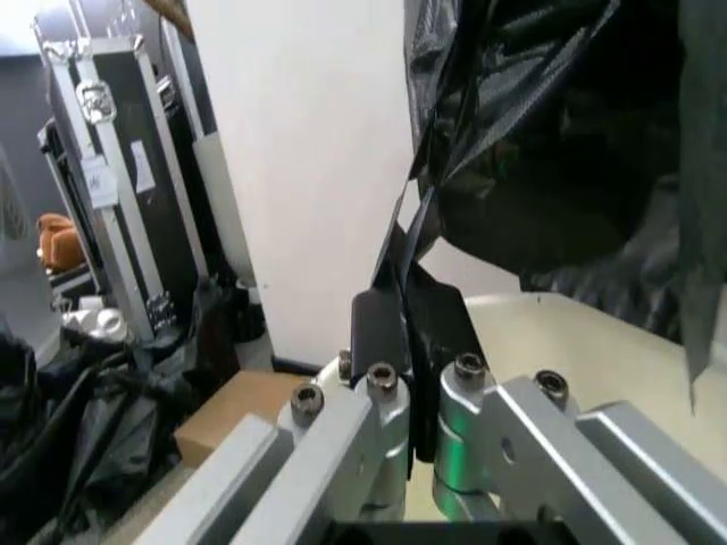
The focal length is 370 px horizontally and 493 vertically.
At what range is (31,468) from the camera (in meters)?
0.642

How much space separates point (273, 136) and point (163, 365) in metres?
0.471

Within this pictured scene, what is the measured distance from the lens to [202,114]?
128.1cm

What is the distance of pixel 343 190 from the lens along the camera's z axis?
1.974ft

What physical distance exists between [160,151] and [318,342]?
2.486 feet

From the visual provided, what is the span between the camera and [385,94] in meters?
0.506

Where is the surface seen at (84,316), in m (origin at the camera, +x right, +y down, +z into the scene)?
(-1.439, 0.157, 1.922)

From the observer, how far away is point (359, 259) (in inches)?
24.35

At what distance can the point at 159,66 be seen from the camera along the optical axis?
127.4 cm

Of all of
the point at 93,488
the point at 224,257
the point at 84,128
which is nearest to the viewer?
the point at 93,488

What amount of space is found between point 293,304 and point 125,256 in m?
0.644

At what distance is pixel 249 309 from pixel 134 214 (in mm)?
398

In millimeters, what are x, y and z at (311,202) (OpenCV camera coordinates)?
(-84, -98, 659)

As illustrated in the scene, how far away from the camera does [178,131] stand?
1281mm

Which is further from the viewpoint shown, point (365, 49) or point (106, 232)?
point (106, 232)

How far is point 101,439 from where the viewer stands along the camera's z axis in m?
0.697

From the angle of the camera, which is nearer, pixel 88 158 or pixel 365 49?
pixel 365 49

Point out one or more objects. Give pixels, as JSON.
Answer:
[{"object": "bag", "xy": [534, 147]}]
